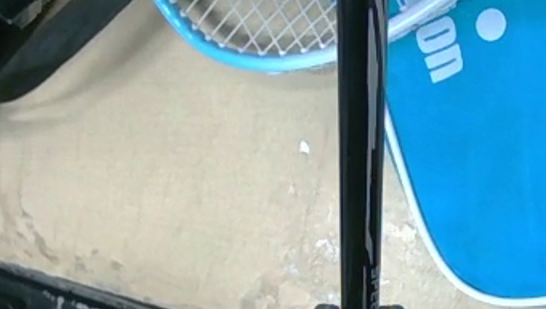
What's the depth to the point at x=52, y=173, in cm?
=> Approx. 43.5 cm.
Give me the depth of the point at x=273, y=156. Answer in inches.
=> Approx. 12.5 in.
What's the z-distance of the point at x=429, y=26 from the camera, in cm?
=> Approx. 24.3 cm.
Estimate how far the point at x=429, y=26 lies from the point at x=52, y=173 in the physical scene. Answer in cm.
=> Approx. 27.2 cm.
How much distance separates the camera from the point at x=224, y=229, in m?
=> Approx. 0.346 m.
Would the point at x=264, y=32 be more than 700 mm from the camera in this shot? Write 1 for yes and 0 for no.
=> 0
